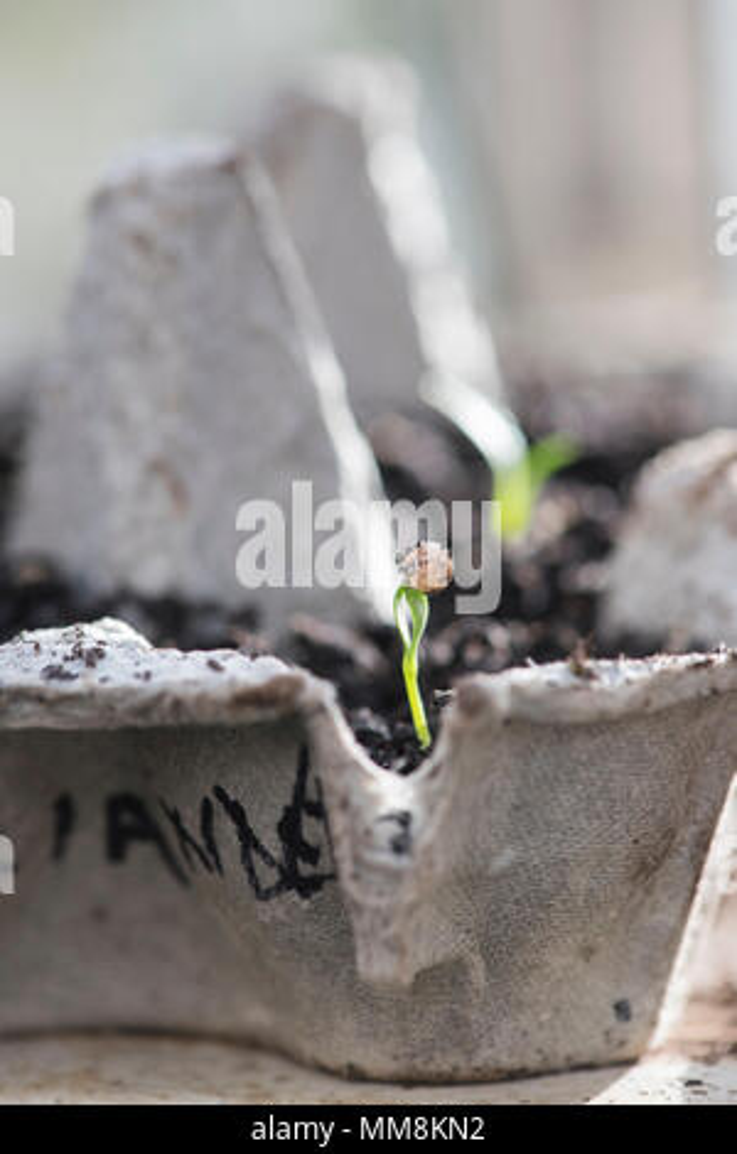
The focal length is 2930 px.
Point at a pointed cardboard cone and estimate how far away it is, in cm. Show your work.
Position in the image: (200, 403)
Edge pixels: (165, 143), (229, 605)
Span in pixels = sqrt((229 - 165)^2 + (605 - 143)^2) = 466 px
True span ≈ 4.2 cm
Distance from the camera = focal length * true span / span in pixels = 2930 * 4.2 / 466 = 26.4 cm
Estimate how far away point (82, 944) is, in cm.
22.8
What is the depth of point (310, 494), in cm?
26.1
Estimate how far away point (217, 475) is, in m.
0.262
